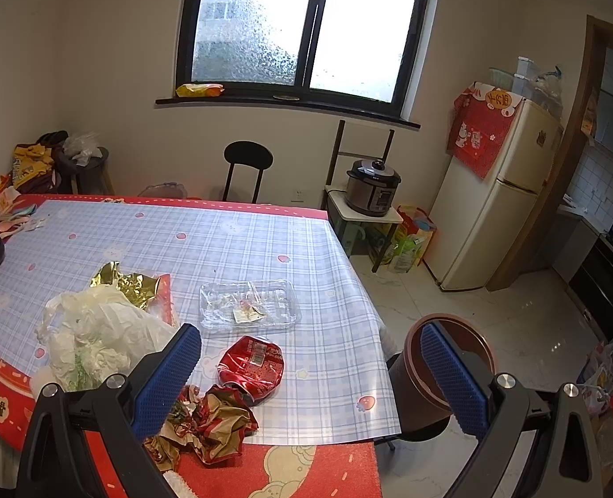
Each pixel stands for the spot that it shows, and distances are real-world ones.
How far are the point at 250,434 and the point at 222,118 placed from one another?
1.41 m

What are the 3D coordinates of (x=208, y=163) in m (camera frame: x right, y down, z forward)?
(-0.556, -0.486, 1.425)

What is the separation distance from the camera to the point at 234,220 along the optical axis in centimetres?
72.1

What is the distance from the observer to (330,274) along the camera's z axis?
59.3 centimetres

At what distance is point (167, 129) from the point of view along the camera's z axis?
1239mm

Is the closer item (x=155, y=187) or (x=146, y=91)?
(x=146, y=91)

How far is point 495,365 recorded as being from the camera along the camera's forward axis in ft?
1.59

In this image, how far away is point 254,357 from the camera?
38.8 centimetres

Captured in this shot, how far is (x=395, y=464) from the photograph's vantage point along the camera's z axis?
0.81 m

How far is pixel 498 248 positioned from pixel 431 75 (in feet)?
3.92

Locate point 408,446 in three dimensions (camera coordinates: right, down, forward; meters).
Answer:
(0.434, 0.845, 0.878)

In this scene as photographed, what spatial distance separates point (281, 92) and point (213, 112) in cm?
39.6

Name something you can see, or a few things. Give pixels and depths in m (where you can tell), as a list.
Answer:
- brown bin (416,389): 0.446 m
- clear plastic tray (248,306)
- crumpled white plastic bag (98,337): 0.269 m
- crushed red can (251,364): 0.381 m

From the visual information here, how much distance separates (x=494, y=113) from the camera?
1.13 metres

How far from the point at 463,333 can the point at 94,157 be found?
168.5 cm

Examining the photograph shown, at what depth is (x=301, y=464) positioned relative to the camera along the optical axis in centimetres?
29.2

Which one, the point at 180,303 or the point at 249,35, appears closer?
the point at 180,303
